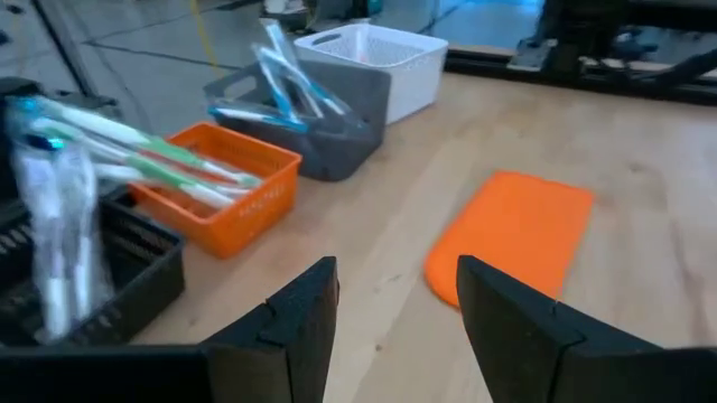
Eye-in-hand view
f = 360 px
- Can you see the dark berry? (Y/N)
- N
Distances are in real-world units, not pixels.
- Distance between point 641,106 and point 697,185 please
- 19.7 cm
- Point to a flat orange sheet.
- 510,228
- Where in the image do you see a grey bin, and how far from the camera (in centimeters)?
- 335,141, 36.7 cm
